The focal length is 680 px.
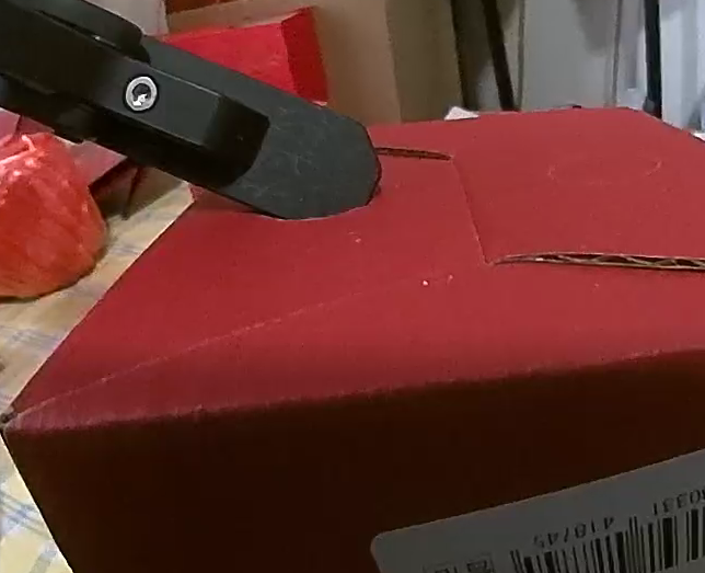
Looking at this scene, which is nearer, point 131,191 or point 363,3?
point 131,191

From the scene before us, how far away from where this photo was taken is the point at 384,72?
821 millimetres

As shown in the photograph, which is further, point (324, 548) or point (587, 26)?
point (587, 26)

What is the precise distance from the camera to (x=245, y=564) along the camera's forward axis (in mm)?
53

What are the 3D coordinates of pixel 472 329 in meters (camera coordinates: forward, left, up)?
(0.051, -0.009, -0.003)

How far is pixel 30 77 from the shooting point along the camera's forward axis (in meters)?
0.080

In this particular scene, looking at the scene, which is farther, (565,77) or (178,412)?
(565,77)

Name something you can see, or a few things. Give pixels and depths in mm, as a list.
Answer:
- box (490, 449): 47 mm

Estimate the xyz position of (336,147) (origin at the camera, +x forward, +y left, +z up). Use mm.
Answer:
(92, 3, 19)

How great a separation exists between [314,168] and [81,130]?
0.112ft

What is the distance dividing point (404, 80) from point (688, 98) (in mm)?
495

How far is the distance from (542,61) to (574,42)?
6.6 cm

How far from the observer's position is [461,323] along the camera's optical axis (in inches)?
2.06

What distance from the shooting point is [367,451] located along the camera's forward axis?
0.157 feet

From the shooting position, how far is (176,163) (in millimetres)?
89

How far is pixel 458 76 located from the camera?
98.8 cm

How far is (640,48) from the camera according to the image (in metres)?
0.932
